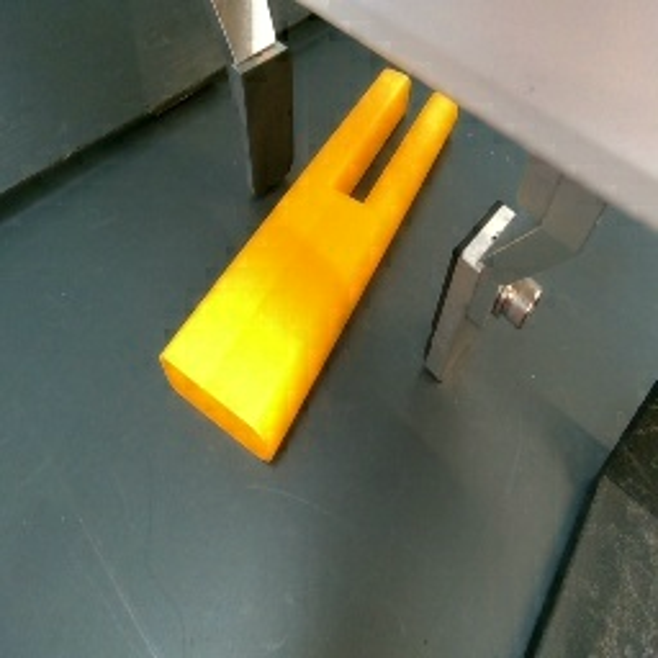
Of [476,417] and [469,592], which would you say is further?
[476,417]

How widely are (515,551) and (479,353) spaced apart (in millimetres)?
48

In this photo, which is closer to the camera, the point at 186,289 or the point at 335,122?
the point at 186,289

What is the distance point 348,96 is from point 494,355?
13.1cm

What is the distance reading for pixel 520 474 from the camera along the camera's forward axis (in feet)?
0.375

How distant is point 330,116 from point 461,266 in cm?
12.1

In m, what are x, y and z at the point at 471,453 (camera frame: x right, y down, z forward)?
(0.044, 0.027, 0.117)

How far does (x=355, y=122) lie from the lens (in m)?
0.170

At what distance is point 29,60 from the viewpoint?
16.1 centimetres

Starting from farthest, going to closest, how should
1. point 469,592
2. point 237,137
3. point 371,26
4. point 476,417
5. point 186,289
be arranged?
point 237,137, point 186,289, point 476,417, point 469,592, point 371,26

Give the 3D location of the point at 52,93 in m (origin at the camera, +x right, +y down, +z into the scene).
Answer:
(-0.112, -0.074, 0.166)

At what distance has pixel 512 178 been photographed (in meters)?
0.178

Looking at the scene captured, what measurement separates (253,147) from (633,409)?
150 mm

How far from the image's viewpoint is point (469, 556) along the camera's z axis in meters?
0.104

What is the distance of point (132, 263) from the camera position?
0.152m

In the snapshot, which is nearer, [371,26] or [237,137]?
[371,26]

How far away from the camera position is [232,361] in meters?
0.113

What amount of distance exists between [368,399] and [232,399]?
0.139 ft

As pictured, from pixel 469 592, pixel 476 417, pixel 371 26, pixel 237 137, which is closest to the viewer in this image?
pixel 371 26

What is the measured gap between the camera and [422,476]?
11.4cm

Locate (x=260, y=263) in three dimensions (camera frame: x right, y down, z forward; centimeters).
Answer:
(-2.0, -1.7, 13.1)

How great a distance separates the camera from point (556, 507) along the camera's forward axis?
0.110m

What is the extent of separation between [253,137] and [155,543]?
0.379 ft
